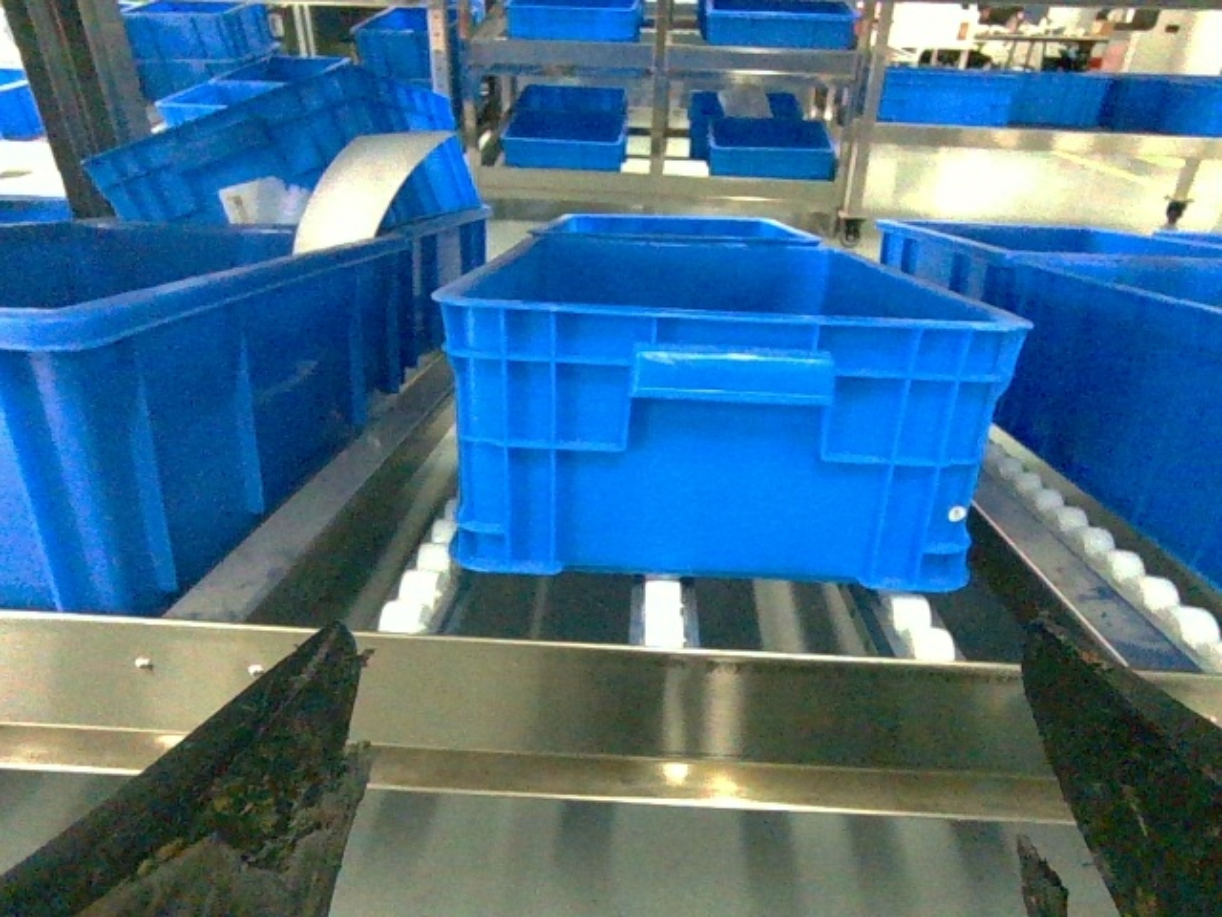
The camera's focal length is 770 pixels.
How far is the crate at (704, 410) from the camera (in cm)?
41.6
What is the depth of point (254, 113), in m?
0.76
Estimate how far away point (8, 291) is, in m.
0.67
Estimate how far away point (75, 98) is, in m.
0.94
